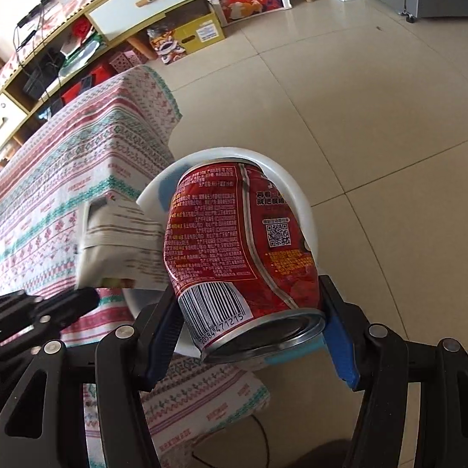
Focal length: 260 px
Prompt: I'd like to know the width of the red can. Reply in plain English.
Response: Looks like 55 mm.

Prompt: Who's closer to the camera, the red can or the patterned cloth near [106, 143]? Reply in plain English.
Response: The red can sits closer.

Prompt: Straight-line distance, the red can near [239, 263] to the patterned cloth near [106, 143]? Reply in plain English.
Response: Roughly 301 mm.

